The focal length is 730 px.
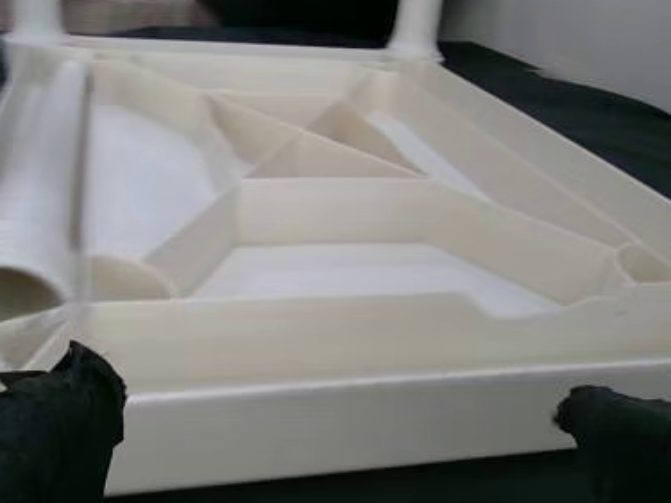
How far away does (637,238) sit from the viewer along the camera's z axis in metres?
0.324

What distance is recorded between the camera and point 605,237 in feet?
1.115

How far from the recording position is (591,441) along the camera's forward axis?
9.8cm

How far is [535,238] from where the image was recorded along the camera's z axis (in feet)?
1.049

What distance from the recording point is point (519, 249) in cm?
32.7

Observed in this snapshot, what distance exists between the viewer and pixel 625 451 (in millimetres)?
89
